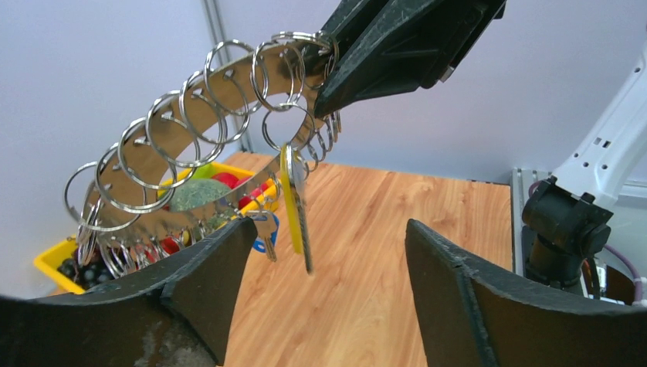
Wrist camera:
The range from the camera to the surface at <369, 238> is 0.602 metres.
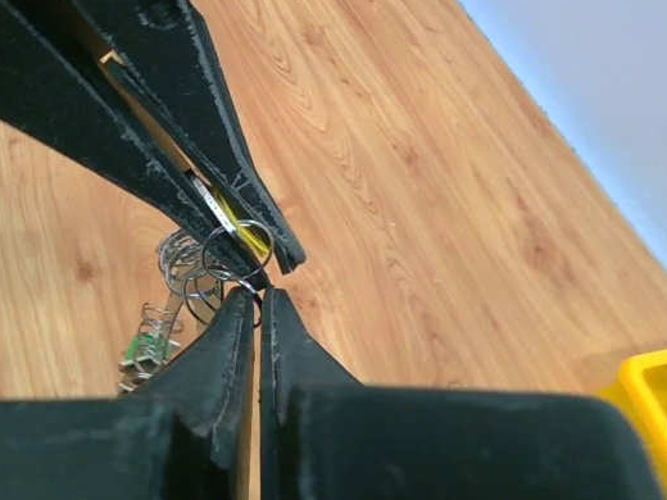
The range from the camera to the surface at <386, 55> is 0.669 metres.
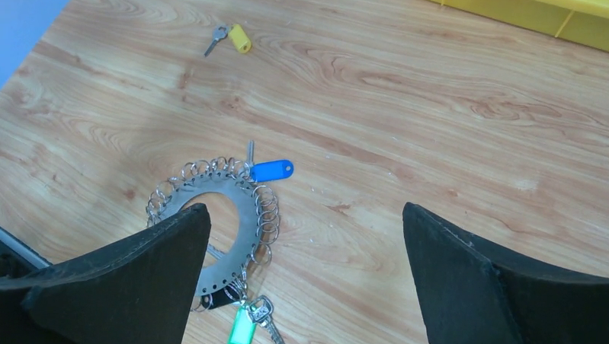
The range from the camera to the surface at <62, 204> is 0.425 metres.
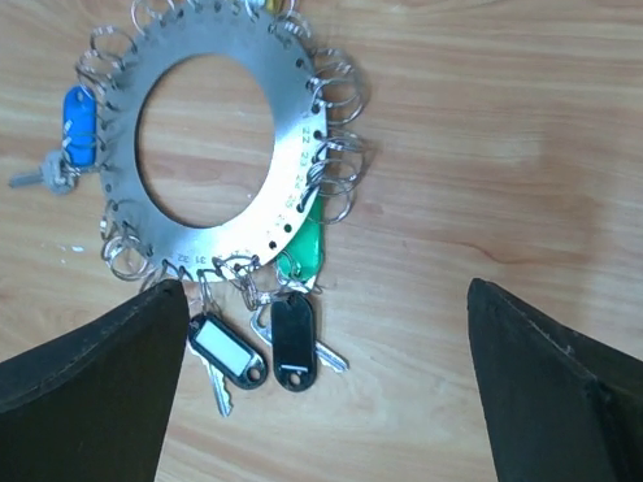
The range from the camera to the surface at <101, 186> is 0.306 metres.
